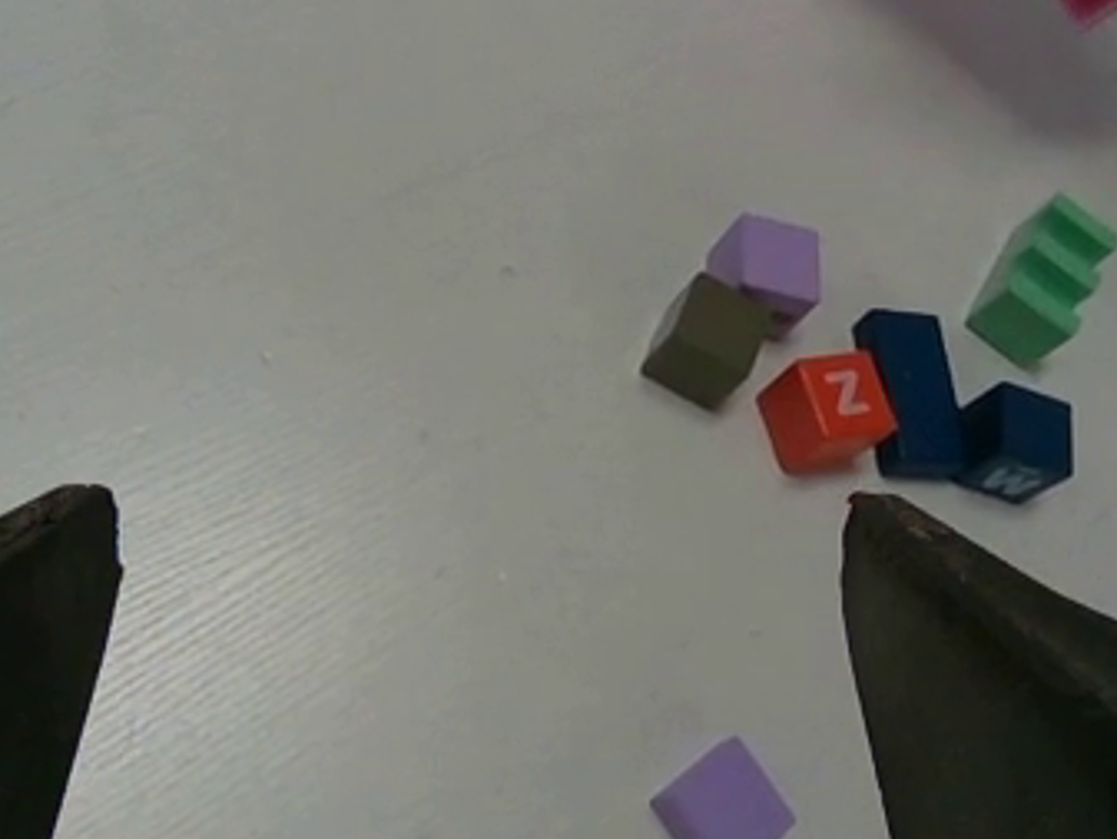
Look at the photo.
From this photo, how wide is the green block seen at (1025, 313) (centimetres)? Best guess: 3.3 centimetres.
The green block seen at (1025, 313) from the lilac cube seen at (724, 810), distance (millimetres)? My estimate is 222 millimetres.
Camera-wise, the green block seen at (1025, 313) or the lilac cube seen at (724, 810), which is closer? The lilac cube is the nearer one.
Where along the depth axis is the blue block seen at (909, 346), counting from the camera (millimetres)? Depth: 466 millimetres.
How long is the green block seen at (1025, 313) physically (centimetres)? 6.4 centimetres, roughly.
